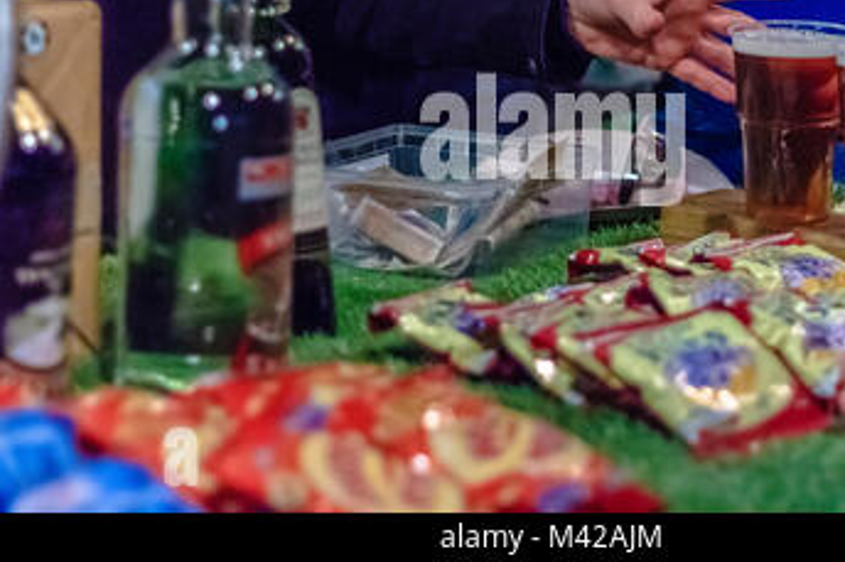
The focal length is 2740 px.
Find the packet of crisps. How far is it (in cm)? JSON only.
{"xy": [499, 452], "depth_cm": 152.8}
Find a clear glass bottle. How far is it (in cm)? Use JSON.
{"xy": [205, 180], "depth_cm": 160.0}
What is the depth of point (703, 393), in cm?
163.6
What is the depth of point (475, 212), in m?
2.13
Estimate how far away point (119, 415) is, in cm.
151.9
